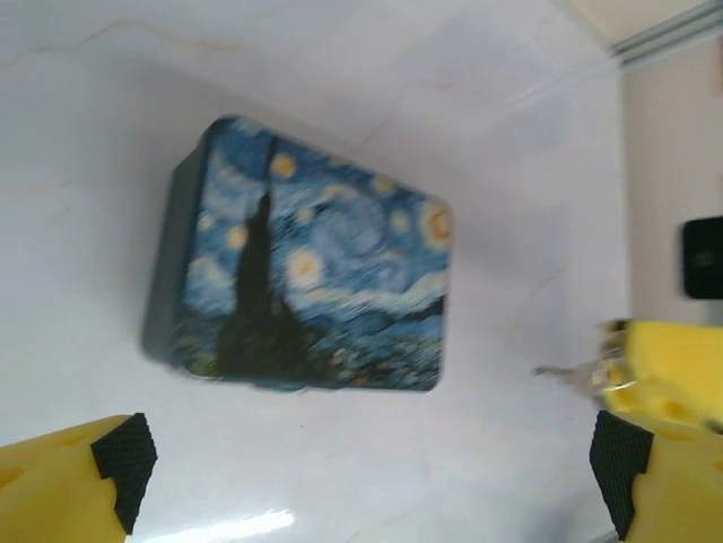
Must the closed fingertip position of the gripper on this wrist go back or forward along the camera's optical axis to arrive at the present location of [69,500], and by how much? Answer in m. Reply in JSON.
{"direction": "back", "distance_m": 0.023}

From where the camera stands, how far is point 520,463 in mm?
462

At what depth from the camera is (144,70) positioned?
266mm

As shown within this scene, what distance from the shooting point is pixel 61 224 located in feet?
0.765

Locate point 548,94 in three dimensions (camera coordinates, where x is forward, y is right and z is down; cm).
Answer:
(57.1, 24.1, -22.8)

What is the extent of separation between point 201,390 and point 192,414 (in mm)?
14

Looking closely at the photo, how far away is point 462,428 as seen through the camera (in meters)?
0.413

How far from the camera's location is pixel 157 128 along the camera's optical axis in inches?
10.55

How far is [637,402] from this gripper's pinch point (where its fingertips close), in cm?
12.9

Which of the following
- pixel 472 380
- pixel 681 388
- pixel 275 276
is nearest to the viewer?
pixel 681 388

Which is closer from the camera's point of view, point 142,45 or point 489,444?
point 142,45

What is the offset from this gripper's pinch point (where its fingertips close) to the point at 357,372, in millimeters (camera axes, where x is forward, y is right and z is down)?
(158, -4, 23)

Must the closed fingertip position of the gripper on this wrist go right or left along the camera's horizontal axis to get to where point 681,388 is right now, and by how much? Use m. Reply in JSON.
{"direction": "right", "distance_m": 0.107}

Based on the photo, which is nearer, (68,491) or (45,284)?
(68,491)

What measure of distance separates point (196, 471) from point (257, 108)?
24.0cm

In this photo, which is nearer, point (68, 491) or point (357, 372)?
point (68, 491)

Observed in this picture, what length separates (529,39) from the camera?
556 mm

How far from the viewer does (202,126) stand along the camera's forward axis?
0.285 metres

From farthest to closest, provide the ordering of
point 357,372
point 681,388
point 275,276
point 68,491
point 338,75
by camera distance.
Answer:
point 338,75 > point 357,372 > point 275,276 > point 681,388 > point 68,491

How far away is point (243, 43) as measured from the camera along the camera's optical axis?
0.308m

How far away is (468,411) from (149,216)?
321mm

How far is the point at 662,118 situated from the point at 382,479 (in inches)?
28.52

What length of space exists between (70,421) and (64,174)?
130 mm

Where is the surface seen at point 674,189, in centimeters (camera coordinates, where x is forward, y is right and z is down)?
(68.5, 48.8, -12.7)

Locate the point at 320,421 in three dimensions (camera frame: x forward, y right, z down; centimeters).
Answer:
(31.9, -3.0, 10.8)

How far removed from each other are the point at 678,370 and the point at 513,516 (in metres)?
0.369

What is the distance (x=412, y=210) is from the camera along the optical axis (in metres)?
0.289
